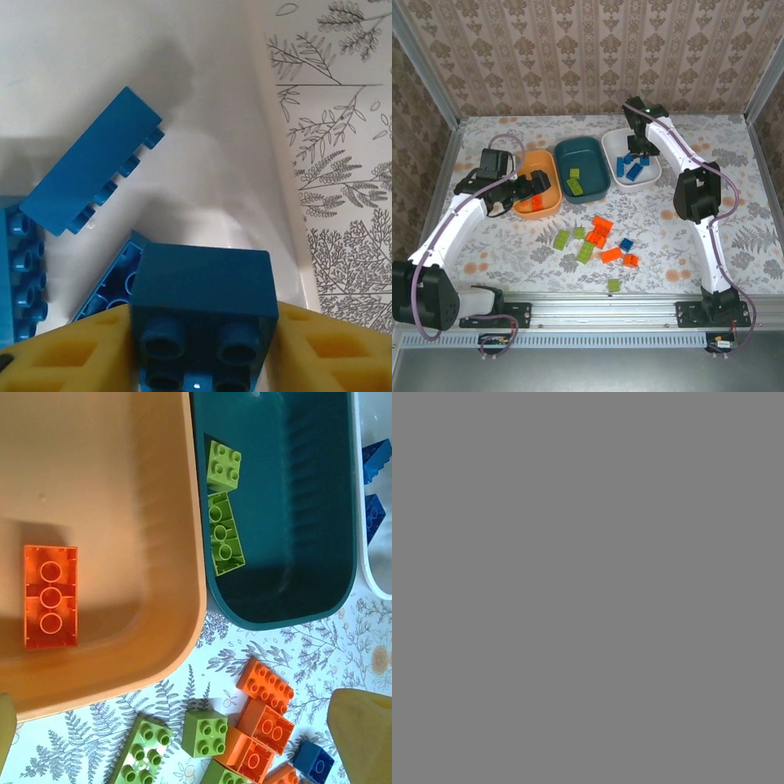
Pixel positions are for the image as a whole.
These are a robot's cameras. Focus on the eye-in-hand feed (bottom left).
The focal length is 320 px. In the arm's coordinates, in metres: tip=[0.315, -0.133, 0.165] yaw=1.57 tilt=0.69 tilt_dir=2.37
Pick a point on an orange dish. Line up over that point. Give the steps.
Orange dish: at (106, 490)
Where the gripper would land: (72, 648)
Gap right in the image ≈ 0.029 m
Gap up in the image ≈ 0.111 m
Image right, in the arm's axes = (cos(yaw), sin(yaw)) = (cos(1.57), sin(1.57)) = (0.001, 1.000)
Image up, in the arm's axes = (-sin(yaw), cos(yaw)) = (-1.000, 0.001)
Move = gap right × image right + gap up × image up = 0.029 × (0.001, 1.000) + 0.111 × (-1.000, 0.001) = (-0.111, 0.029) m
Goal = tip + move = (0.315, -0.133) + (-0.111, 0.029) = (0.204, -0.104) m
Distance to move = √((-0.111)² + 0.029²) = 0.115 m
Lined up to begin with (within 0.02 m)? 0.115 ≥ 0.02, so no
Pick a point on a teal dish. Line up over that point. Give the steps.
Teal dish: at (295, 515)
Where the gripper would land: (72, 648)
Gap right in the image ≈ 0.222 m
Gap up in the image ≈ 0.112 m
Image right, in the arm's axes = (cos(yaw), sin(yaw)) = (cos(1.57), sin(1.57)) = (0.001, 1.000)
Image up, in the arm's axes = (-sin(yaw), cos(yaw)) = (-1.000, 0.001)
Move = gap right × image right + gap up × image up = 0.222 × (0.001, 1.000) + 0.112 × (-1.000, 0.001) = (-0.112, 0.222) m
Goal = tip + move = (0.315, -0.133) + (-0.112, 0.222) = (0.203, 0.089) m
Distance to move = √((-0.112)² + 0.222²) = 0.249 m
Lined up to begin with (within 0.02 m)? 0.249 ≥ 0.02, so no
